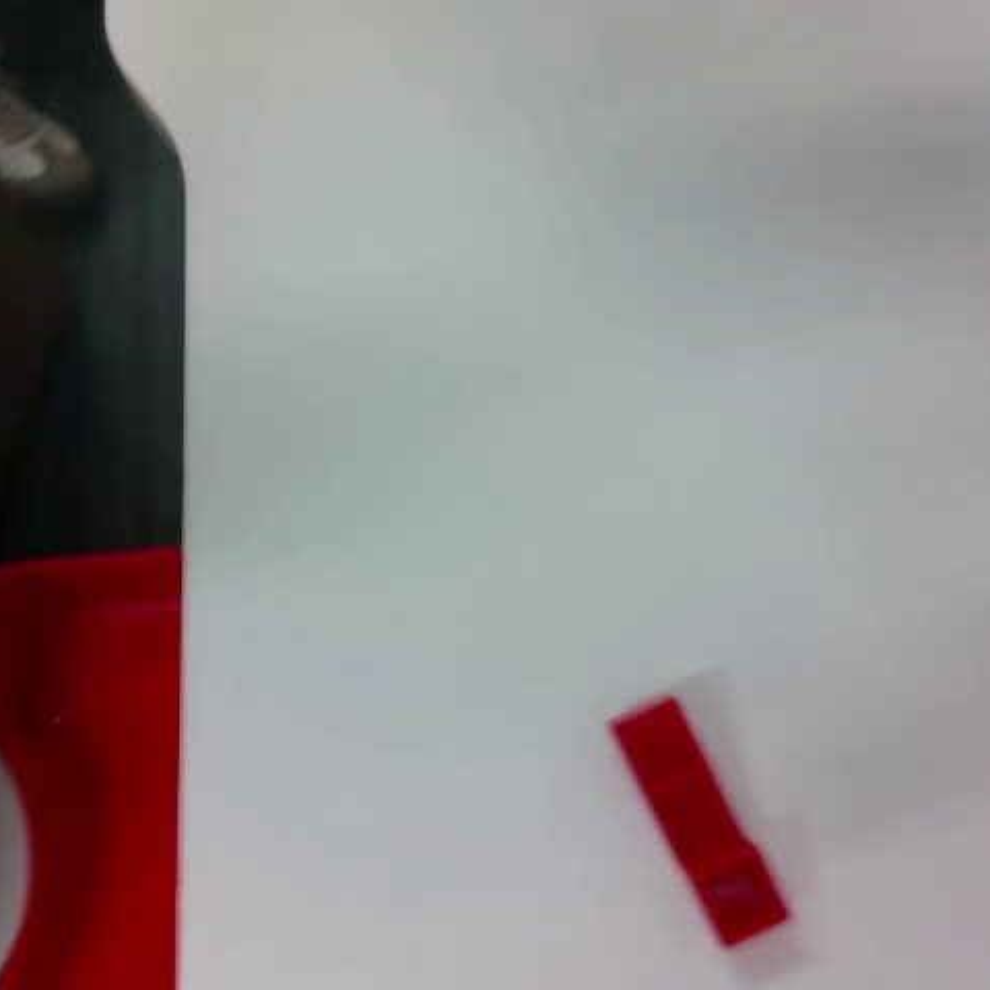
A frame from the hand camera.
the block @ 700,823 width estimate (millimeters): 15
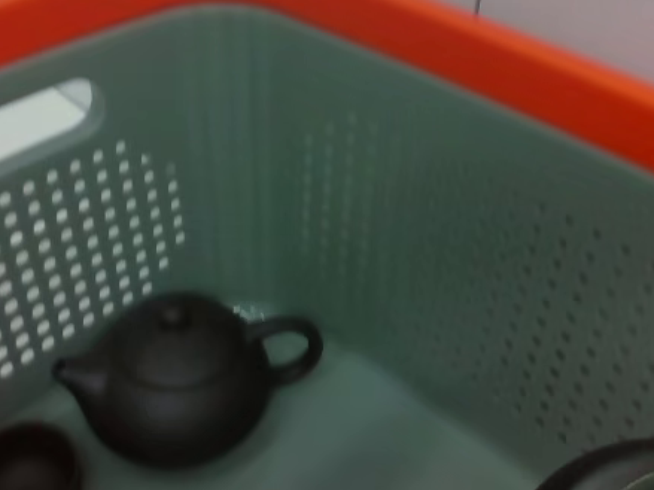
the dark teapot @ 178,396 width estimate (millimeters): 83
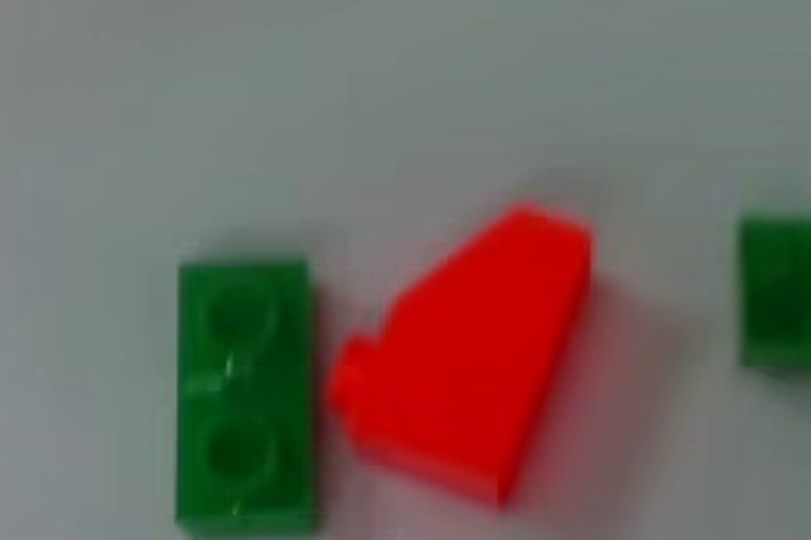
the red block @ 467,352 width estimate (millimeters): 22
